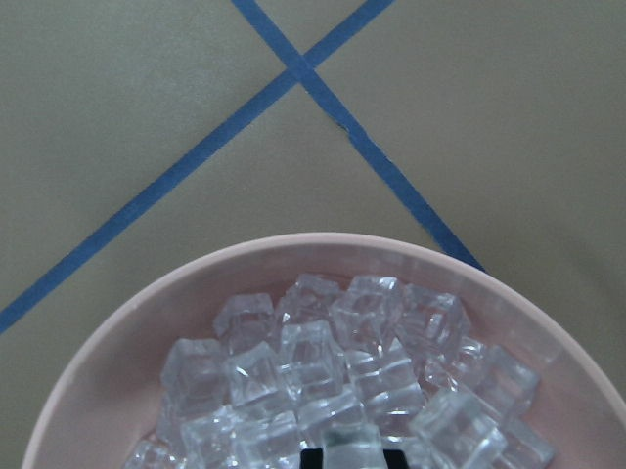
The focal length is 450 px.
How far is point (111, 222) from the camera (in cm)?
25.0
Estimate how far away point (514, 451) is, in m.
0.172
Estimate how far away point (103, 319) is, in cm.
24.8
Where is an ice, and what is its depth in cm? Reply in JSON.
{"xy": [311, 357], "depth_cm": 17.8}
